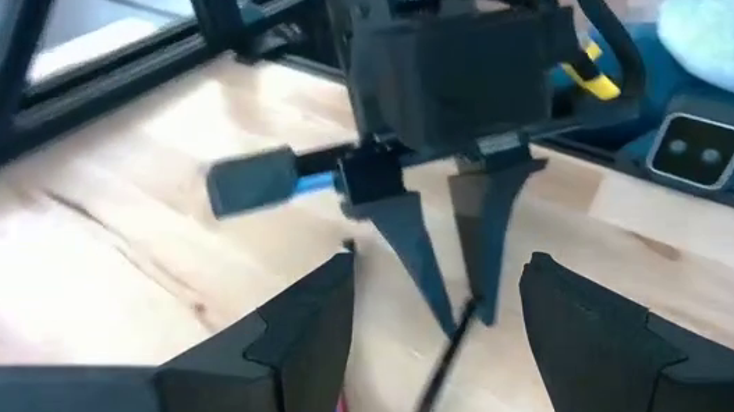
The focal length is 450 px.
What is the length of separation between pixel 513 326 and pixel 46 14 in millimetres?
381

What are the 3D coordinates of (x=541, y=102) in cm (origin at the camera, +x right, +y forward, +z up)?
(4.9, 12.2, 2.9)

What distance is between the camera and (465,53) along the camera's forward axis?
4.57 inches

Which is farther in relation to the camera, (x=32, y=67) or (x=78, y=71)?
(x=78, y=71)

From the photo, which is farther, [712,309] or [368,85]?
[712,309]

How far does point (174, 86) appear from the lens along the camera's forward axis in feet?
1.409

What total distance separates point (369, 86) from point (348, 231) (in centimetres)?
12.2

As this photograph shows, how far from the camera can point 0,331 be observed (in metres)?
0.248

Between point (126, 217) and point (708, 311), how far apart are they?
0.342 meters

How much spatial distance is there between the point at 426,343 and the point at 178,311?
0.431 feet

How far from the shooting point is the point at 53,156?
36.2 cm

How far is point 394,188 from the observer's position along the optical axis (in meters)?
0.180

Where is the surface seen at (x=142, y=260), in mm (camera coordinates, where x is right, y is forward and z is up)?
(-131, 275, -32)

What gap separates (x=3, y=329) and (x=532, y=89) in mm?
284

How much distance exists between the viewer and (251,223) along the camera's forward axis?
0.290m

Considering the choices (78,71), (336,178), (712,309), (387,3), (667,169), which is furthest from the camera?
(78,71)

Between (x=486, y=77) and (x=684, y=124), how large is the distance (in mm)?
204

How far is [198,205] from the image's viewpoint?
1.006 feet

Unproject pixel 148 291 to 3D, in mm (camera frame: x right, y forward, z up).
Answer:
(-120, 258, -47)

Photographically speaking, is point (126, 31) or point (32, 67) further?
point (126, 31)

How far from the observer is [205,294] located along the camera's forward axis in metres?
0.253

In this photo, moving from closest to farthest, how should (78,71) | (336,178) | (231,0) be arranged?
(336,178), (78,71), (231,0)

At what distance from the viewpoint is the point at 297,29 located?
53.4 cm
